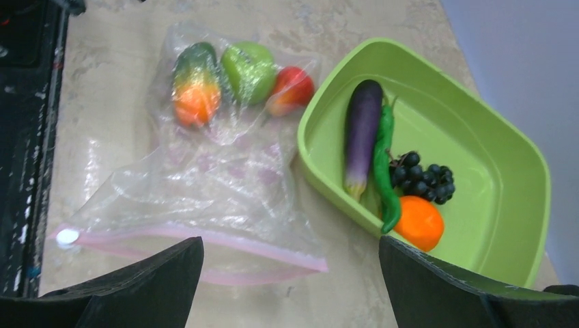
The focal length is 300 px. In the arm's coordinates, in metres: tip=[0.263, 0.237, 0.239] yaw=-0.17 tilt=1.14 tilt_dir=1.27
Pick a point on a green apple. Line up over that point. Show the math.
Green apple: pixel (246, 58)
Where the gripper would land: (242, 266)
Offset right in the picture ≈ -0.015 m
Offset up in the picture ≈ 0.251 m
Picture right, in the arm's axes = (cos(yaw), sin(yaw)) = (cos(-0.17), sin(-0.17)) = (0.986, -0.169)
Picture up, in the arm's axes = (-sin(yaw), cos(yaw)) = (0.169, 0.986)
Move = offset right × picture right + offset up × picture up = -0.015 × (0.986, -0.169) + 0.251 × (0.169, 0.986) = (0.028, 0.250) m
Goal = tip + move = (0.263, 0.237) + (0.028, 0.250) = (0.291, 0.487) m
Distance to move = √(0.028² + 0.250²) = 0.252 m
Already lined up (within 0.02 m)? 0.252 ≥ 0.02, so no
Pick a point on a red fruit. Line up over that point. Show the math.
Red fruit: pixel (292, 93)
Where the gripper would land: (242, 266)
Offset right in the picture ≈ 0.054 m
Offset up in the picture ≈ 0.224 m
Picture right, in the arm's axes = (cos(yaw), sin(yaw)) = (cos(-0.17), sin(-0.17)) = (0.986, -0.169)
Picture up, in the arm's axes = (-sin(yaw), cos(yaw)) = (0.169, 0.986)
Move = offset right × picture right + offset up × picture up = 0.054 × (0.986, -0.169) + 0.224 × (0.169, 0.986) = (0.091, 0.212) m
Goal = tip + move = (0.263, 0.237) + (0.091, 0.212) = (0.354, 0.449) m
Distance to move = √(0.091² + 0.212²) = 0.231 m
Already lined up (within 0.02 m)? 0.231 ≥ 0.02, so no
